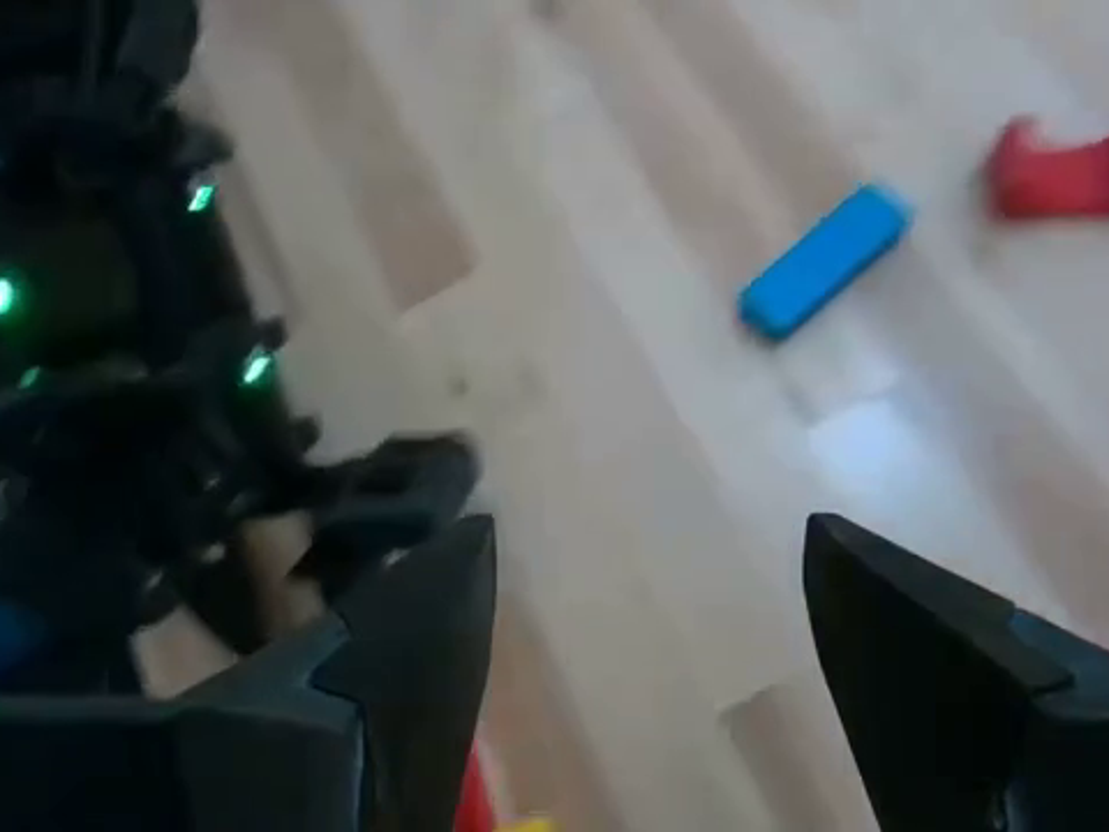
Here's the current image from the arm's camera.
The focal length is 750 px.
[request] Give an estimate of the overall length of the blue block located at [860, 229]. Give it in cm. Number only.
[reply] 7.9
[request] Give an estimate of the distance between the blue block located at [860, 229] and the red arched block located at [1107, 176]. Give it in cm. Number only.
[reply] 9.6
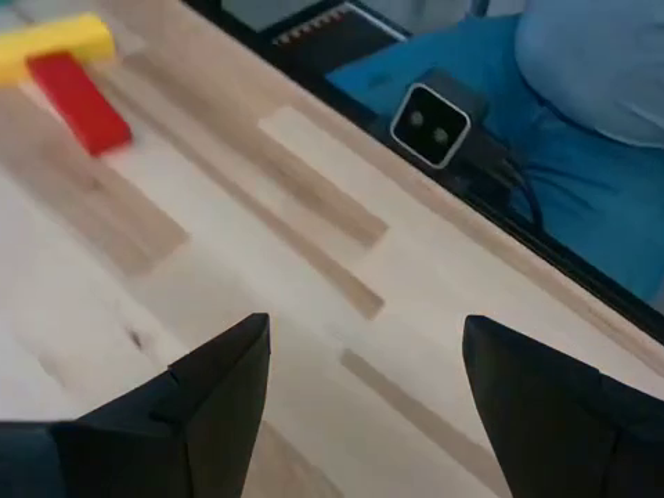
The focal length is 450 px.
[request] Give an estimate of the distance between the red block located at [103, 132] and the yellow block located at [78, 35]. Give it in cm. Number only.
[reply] 8.5
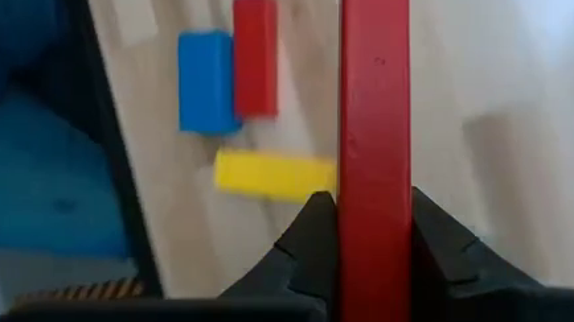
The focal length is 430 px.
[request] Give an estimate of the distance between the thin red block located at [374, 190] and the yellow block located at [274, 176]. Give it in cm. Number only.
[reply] 18.4
